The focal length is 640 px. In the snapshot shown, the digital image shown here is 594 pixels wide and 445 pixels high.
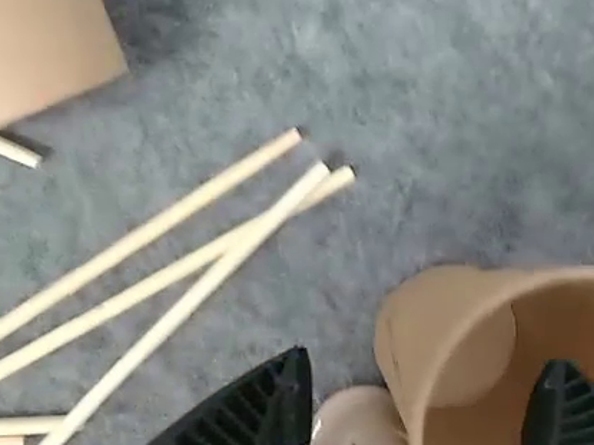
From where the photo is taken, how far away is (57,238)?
0.219m

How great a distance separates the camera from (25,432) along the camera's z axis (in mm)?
222

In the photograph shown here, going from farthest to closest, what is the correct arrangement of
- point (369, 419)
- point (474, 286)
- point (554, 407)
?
point (369, 419) > point (474, 286) > point (554, 407)

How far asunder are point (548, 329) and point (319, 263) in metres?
0.081

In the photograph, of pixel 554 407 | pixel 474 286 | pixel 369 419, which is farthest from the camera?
pixel 369 419

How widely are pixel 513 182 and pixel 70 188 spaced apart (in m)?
0.149

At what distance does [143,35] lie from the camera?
0.699 ft

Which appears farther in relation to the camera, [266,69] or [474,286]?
[266,69]

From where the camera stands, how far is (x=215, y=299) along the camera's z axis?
0.224 metres

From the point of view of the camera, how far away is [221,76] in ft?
0.708

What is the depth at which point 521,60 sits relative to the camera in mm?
220

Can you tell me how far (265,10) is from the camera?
0.214m

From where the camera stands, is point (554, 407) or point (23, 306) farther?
point (23, 306)

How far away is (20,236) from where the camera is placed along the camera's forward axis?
219 millimetres

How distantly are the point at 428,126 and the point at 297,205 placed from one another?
2.07 inches

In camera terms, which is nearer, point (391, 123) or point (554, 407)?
point (554, 407)

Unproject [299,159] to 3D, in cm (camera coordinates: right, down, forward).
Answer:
(0.1, -2.1, 22.0)

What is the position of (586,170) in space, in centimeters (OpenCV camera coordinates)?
(10.4, -1.9, 22.6)

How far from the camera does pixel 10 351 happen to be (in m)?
0.222

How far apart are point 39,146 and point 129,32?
46 millimetres

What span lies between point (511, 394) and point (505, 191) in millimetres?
73

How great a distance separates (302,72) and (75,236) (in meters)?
0.091

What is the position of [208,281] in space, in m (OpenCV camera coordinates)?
(-0.029, 0.020, 0.219)
